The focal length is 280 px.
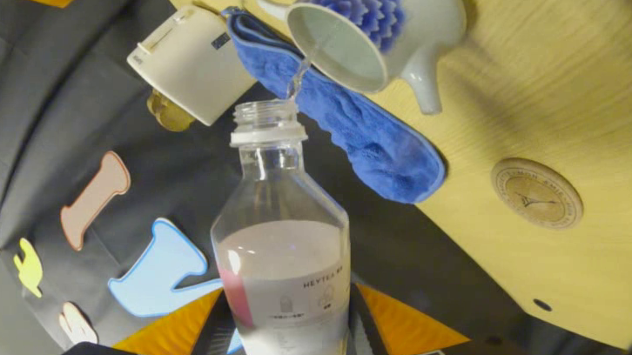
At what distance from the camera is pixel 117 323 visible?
49.5 centimetres

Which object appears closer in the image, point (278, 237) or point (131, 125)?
point (278, 237)

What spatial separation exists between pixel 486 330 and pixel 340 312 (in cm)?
69.7

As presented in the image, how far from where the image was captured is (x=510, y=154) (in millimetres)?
203

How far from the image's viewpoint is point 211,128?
1.649 feet

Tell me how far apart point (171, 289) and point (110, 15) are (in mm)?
697

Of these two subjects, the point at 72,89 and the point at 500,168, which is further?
the point at 72,89

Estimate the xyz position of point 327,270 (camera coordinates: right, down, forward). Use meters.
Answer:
(0.005, 0.039, 0.099)

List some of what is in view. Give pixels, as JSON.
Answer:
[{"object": "round wooden coaster", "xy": [537, 192]}, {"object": "open white teapot", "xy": [385, 14]}, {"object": "clear water bottle", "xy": [285, 262]}]

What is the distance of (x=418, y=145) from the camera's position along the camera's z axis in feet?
1.001

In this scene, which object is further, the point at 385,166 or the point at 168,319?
the point at 385,166

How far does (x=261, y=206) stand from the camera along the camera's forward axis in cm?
10.1

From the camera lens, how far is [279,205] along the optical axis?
0.101m

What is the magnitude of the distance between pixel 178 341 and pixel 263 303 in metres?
0.038

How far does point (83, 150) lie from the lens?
47.3 cm

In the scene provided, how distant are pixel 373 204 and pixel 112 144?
575 millimetres

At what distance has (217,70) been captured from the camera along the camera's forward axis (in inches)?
15.95

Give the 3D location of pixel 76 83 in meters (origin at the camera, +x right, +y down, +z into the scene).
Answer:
(-0.502, -0.230, 0.393)
